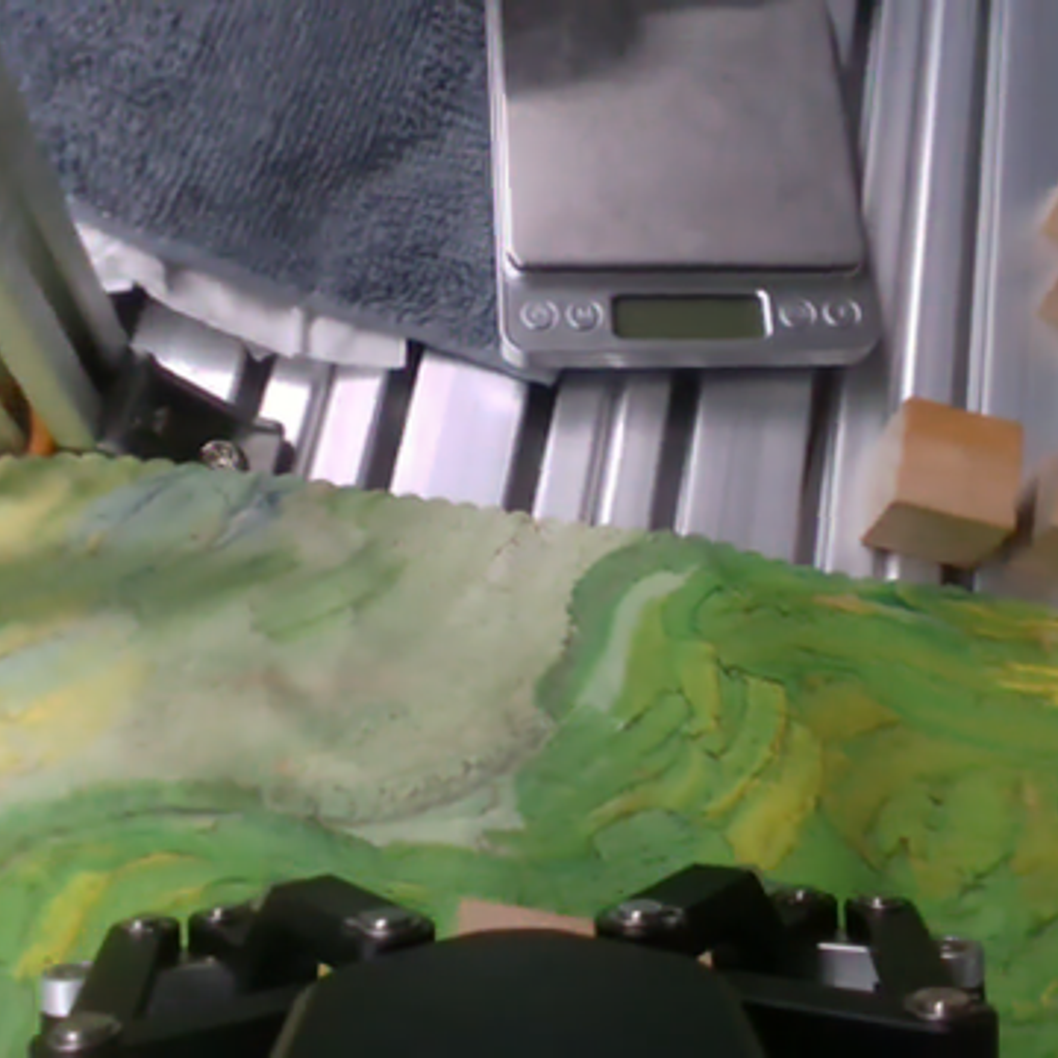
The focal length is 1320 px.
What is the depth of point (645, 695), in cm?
34.0
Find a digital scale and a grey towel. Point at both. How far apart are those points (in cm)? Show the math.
Digital scale: at (683, 254), depth ≈ 37.1 cm
Grey towel: at (265, 127), depth ≈ 37.3 cm
Gap across the image ≈ 12.2 cm
Depth gap = 37.3 - 37.1 = 0.2 cm
Distance = √(gap across the image² + depth gap²) = √(12.2² + 0.2²) = 12.2 cm
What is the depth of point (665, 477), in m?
0.369
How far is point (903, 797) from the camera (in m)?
0.335
